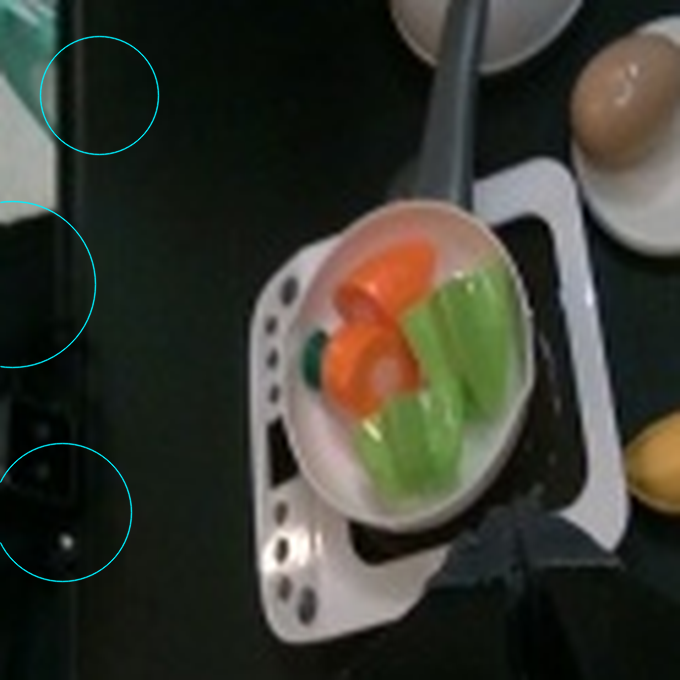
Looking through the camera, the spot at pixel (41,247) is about 0.801 m away.
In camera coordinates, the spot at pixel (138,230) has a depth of 0.566 m.
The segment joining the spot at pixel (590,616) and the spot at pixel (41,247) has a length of 0.764 m.
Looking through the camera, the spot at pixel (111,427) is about 0.526 m away.
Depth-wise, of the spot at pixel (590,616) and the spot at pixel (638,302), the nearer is the spot at pixel (590,616).
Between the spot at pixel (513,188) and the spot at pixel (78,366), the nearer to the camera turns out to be the spot at pixel (513,188).
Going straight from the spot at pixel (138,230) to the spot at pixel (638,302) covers 0.314 m.
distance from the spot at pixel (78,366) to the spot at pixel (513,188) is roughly 0.280 m
